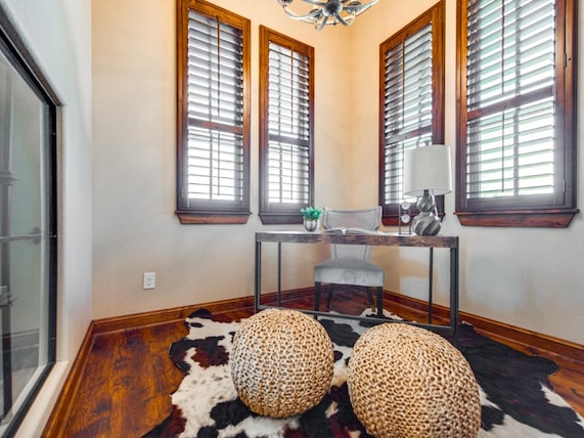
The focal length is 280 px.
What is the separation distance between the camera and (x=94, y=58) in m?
1.95

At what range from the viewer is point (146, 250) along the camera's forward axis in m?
2.13

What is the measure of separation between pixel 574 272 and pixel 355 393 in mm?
1617

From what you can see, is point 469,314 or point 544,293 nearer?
point 544,293

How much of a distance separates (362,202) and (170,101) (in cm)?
212

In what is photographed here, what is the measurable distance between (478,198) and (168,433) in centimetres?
238

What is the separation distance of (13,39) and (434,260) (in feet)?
9.07

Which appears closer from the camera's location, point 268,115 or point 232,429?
point 232,429

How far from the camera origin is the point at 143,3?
212cm

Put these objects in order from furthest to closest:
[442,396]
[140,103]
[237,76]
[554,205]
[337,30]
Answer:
1. [337,30]
2. [237,76]
3. [140,103]
4. [554,205]
5. [442,396]

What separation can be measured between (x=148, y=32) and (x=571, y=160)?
3.03 meters

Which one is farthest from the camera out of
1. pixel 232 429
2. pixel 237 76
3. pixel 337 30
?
pixel 337 30

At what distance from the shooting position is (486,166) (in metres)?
2.10

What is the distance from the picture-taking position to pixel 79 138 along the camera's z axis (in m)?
1.53

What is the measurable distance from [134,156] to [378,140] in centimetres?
228

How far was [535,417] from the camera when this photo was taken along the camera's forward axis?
3.89 feet

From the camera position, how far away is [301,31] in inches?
115

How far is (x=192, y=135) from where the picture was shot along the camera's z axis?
233cm

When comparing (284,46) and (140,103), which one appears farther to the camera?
(284,46)

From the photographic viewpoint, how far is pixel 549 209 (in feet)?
5.77

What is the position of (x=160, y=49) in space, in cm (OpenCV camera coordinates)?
(-107, -137, 219)

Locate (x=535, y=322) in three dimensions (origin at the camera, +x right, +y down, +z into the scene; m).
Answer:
(1.56, 0.67, 1.85)

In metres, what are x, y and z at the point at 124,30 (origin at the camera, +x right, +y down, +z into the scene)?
(-1.28, -1.43, 2.06)
